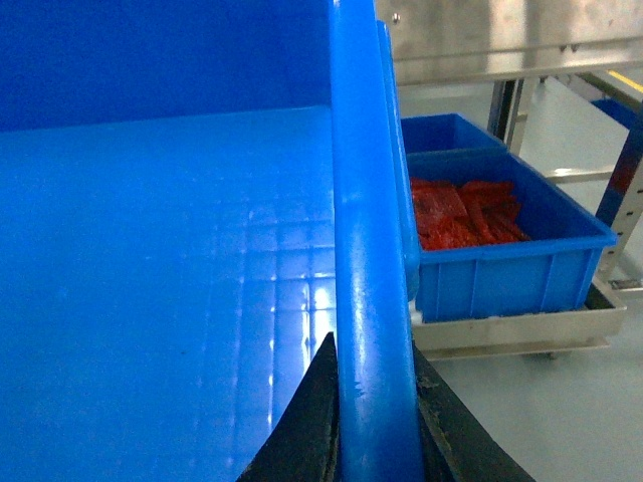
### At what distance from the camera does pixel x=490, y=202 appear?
1049mm

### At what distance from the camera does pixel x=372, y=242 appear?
92mm

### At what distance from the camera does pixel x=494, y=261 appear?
744mm

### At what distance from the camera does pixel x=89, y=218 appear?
289mm

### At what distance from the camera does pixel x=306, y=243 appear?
269mm

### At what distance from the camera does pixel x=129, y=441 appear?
221mm

